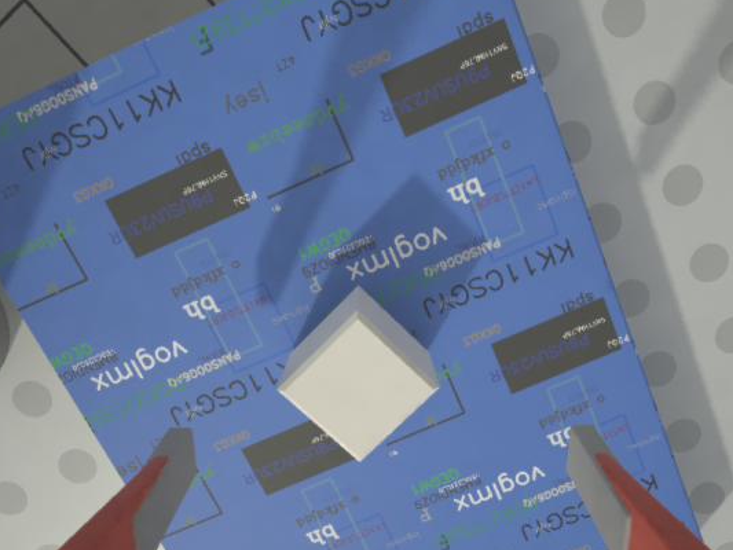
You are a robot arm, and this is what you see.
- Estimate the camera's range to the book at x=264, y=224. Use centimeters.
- 16.4 centimeters
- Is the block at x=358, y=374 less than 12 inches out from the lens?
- yes
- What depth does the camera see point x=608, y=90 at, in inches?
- 7.2 inches
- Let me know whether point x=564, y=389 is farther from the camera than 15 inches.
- no
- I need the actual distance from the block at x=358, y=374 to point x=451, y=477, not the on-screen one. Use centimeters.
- 6.1 centimeters
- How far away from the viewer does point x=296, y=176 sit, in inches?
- 6.3 inches
